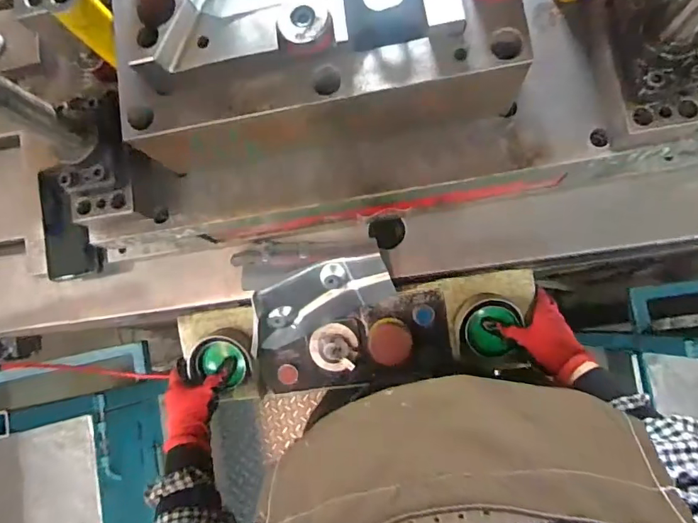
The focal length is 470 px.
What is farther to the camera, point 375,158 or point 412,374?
point 412,374

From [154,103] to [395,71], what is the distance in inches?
8.95

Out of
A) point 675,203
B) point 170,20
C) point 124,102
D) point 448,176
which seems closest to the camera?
point 170,20

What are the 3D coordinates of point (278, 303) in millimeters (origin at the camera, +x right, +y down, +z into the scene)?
(-92, 54, 603)

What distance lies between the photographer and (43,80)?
2.255ft

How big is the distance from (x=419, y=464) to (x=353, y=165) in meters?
0.317

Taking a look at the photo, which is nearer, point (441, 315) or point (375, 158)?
point (375, 158)

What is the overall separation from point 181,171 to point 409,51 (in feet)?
0.925

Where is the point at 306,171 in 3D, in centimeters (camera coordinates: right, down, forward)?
(-4.7, -9.9, 51.4)

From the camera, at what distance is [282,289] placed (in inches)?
23.61

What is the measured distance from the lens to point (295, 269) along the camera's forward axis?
60.6 centimetres

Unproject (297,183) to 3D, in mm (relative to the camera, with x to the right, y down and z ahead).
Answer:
(-58, -87, 520)

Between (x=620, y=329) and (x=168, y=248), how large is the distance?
1001 mm

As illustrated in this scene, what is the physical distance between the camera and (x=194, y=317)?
682 mm

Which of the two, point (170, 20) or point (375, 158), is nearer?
point (170, 20)

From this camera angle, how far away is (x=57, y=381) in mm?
1132

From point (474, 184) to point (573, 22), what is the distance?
221mm

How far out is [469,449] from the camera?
0.979ft

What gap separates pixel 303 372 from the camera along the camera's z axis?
0.657 m

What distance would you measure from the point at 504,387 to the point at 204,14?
1.311ft

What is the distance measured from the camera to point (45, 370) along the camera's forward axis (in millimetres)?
1119

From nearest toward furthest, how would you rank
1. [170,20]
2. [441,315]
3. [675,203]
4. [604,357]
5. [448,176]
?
[170,20], [448,176], [441,315], [675,203], [604,357]

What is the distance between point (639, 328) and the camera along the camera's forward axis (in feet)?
3.291
